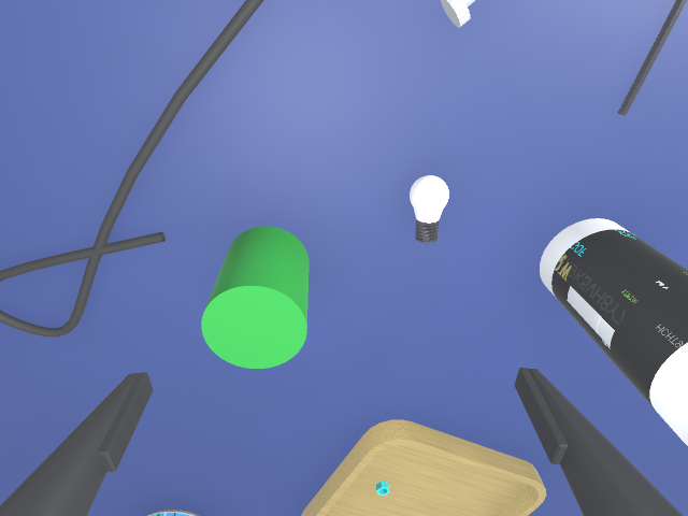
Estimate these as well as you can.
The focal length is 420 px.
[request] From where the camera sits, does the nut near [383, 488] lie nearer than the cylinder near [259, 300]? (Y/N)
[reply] N.
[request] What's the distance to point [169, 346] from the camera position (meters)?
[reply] The image puts point [169, 346] at a depth of 0.263 m.
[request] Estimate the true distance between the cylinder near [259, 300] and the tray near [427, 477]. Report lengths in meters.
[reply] Taking depth into account, the cylinder near [259, 300] and the tray near [427, 477] are 0.244 m apart.
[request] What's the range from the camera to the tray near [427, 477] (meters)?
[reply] In this image, the depth of the tray near [427, 477] is roughly 0.336 m.
